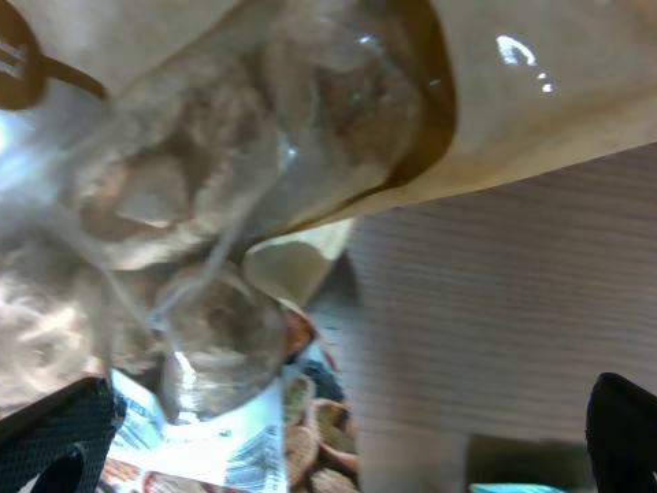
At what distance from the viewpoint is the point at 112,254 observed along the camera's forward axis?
0.094m

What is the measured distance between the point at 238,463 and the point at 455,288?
0.083 metres

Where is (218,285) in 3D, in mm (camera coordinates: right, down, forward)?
(-24, 8, 95)

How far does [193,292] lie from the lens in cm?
9.2

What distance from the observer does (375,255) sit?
135 mm

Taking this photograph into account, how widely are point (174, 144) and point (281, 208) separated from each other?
0.025 m

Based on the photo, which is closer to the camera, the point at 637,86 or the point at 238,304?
the point at 637,86

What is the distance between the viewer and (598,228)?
0.136 meters

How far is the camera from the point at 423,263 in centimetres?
13.8

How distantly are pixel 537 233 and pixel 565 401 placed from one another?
0.273 ft

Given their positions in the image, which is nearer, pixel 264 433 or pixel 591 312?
pixel 264 433

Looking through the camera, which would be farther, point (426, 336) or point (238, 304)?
point (426, 336)

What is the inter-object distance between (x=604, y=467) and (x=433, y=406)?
0.087 m

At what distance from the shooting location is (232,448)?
3.78 inches

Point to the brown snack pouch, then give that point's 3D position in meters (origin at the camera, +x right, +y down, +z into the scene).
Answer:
(225,218), at (-0.021, -0.006, 0.092)

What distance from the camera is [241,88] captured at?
0.078 meters

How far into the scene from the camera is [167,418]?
0.090 m

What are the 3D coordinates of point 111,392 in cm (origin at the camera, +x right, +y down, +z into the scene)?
(-4.6, 3.1, 9.4)
